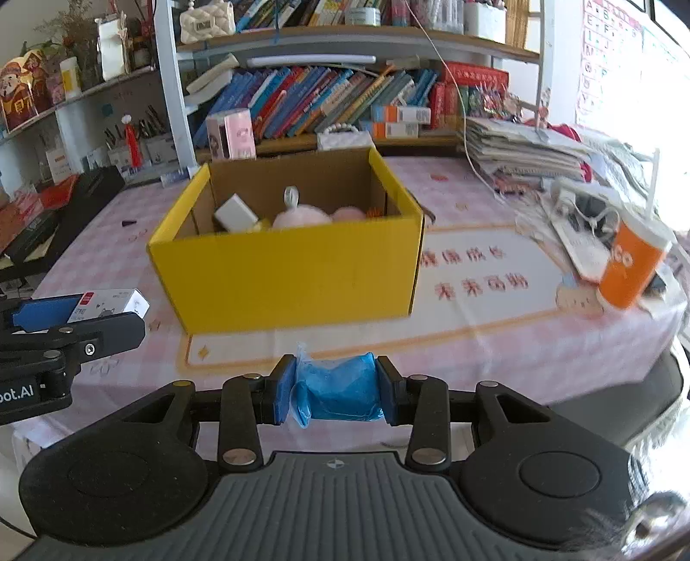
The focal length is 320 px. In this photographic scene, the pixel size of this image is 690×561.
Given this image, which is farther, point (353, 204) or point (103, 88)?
point (103, 88)

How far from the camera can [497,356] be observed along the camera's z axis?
11.25 inches

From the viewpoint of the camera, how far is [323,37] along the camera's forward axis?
60.0 centimetres

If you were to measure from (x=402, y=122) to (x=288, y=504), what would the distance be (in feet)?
2.667

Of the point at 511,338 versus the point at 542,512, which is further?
the point at 511,338

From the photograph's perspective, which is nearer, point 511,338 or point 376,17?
point 511,338

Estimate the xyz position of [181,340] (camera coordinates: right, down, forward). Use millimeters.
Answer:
(-162, 57, 314)

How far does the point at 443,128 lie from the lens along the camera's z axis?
0.758 metres

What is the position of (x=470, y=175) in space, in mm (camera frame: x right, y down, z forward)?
(302, -246, 635)

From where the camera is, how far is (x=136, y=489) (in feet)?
0.135

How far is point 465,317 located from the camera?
1.066 feet

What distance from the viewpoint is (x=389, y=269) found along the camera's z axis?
283mm

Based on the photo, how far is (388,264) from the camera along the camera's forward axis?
280 millimetres

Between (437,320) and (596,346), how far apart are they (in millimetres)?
230

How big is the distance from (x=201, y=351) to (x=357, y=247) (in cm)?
18.6

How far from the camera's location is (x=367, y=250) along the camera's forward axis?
10.50 inches

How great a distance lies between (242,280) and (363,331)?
0.417ft
